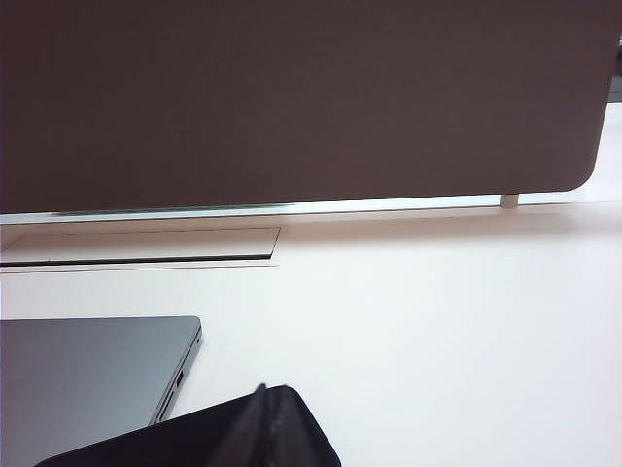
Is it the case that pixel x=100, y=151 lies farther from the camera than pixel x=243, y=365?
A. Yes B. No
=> A.
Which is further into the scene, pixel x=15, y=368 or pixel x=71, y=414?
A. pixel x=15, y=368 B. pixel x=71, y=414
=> A.
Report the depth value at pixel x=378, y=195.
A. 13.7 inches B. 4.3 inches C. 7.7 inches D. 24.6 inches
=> D.
